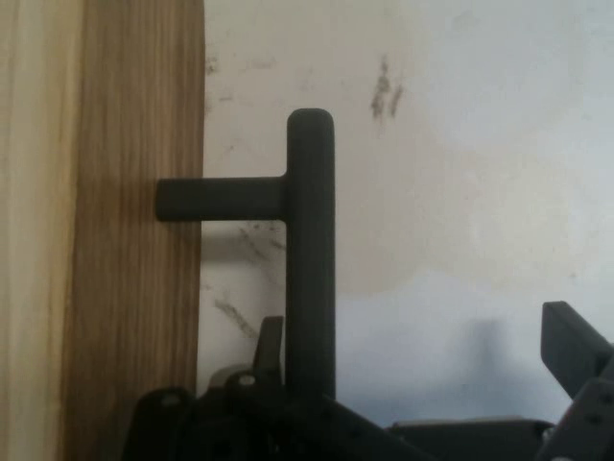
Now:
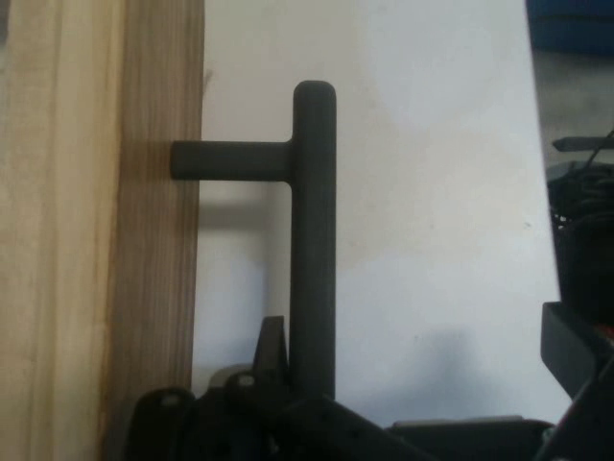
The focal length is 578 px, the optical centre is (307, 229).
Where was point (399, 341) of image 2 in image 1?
out of view
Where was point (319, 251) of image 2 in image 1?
moved
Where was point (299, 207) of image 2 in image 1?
moved
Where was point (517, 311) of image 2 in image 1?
out of view
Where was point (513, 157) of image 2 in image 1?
out of view
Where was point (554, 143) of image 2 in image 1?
out of view
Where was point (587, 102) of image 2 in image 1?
out of view
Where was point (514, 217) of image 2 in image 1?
out of view
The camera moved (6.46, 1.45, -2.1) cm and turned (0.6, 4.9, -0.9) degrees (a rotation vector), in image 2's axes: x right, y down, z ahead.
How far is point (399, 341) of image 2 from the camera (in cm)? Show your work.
Same point in image 1: out of view, so can't triangulate
Depth by eye ≈ 25.3 cm
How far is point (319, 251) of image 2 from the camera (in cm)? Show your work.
Same point in image 1: it moved, so can't triangulate
Depth by eye ≈ 15.8 cm
